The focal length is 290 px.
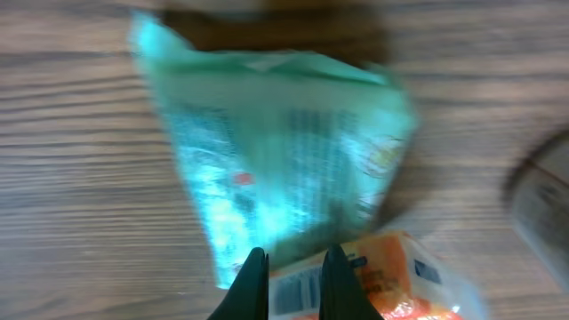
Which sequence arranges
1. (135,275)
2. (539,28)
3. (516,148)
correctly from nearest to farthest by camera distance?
(539,28), (516,148), (135,275)

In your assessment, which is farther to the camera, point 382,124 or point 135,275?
point 135,275

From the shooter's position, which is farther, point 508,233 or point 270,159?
point 508,233

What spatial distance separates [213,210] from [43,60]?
0.080 metres

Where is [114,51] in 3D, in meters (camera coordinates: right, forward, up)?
(-0.058, 0.096, 0.037)

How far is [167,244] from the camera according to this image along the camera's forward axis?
15.5 centimetres

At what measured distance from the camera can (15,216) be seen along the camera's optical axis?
0.147 m

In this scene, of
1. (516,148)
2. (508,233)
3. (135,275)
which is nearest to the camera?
(516,148)

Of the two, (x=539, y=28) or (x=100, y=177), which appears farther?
(x=100, y=177)

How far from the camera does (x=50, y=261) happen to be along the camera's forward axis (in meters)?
0.169

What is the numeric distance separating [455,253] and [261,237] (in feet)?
0.345

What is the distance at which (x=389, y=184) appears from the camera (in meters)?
0.124

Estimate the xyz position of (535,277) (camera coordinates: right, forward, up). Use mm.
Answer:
(138, 158, -65)

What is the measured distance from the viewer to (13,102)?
4.29 inches

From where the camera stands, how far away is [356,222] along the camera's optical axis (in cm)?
10.9

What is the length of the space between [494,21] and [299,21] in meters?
0.059

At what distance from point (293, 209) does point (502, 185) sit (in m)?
0.090

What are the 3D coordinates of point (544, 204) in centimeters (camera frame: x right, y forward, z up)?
(9.2, 10.2, -1.5)

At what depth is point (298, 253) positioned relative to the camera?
0.111 meters

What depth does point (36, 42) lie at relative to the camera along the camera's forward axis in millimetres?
95

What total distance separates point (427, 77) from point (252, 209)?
0.078 meters

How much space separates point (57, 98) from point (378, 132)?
118mm

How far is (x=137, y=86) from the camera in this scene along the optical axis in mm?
103
